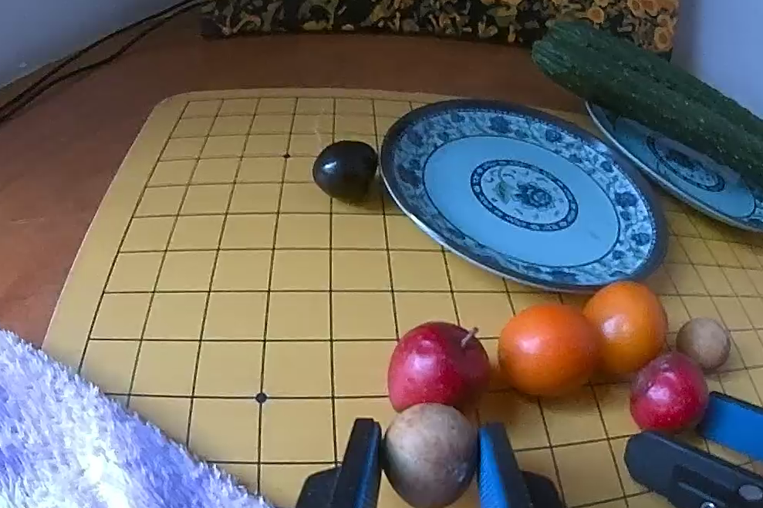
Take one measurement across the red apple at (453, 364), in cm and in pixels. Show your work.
Physical size: about 2.9 cm
Endpoints: (388, 367), (490, 363)
Size in the image = sqrt((490 - 388)^2 + (367 - 363)^2) = 102 px
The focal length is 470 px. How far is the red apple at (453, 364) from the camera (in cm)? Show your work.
Distance = focal length * physical size / size in the image = 470 * 2.9 / 102 = 13.4 cm
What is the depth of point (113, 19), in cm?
30.8
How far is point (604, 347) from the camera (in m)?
0.156
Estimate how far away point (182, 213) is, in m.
0.189
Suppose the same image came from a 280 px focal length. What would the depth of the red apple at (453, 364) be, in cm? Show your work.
Distance = focal length * physical size / size in the image = 280 * 2.9 / 102 = 8.0 cm
